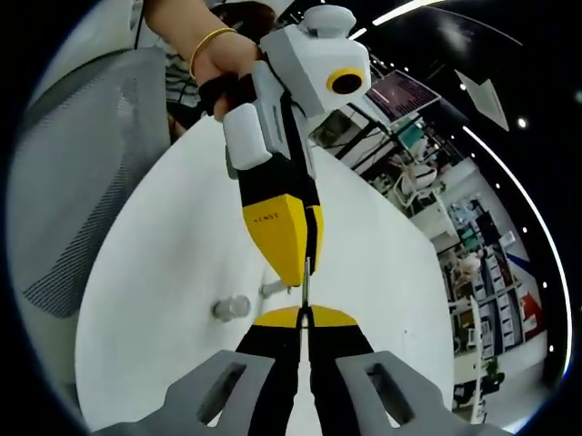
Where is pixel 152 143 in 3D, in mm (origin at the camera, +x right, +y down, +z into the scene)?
(-217, -116, 203)

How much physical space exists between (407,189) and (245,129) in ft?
7.847

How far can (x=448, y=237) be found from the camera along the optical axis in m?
3.028

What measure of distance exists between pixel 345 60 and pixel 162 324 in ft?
0.874

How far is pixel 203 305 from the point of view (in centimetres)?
17.3

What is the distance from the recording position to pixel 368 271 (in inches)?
15.14

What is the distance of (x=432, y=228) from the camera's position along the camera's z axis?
2.937 meters

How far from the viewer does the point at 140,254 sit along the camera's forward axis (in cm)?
15.1

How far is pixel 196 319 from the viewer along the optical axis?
0.161m

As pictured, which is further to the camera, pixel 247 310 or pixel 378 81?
pixel 378 81

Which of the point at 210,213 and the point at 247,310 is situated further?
the point at 210,213

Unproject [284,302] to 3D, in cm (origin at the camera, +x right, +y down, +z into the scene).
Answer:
(-2.1, 10.5, 23.6)

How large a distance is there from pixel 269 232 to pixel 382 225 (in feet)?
1.697

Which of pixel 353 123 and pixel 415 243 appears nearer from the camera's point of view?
pixel 415 243

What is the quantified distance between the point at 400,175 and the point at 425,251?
157.9cm

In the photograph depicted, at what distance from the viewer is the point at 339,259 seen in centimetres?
34.5

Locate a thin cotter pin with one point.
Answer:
(306, 284)

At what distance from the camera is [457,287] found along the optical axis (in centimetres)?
295.0
